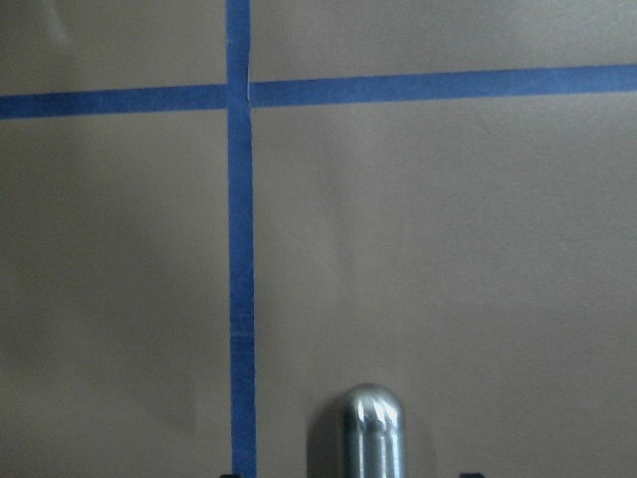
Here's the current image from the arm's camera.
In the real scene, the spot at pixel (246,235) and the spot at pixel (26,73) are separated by 11 cm, point to point.
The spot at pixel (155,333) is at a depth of 18 cm.
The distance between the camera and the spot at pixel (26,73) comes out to 19 cm.
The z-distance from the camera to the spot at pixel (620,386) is 16 cm.
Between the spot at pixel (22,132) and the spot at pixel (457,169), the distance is 17 cm.
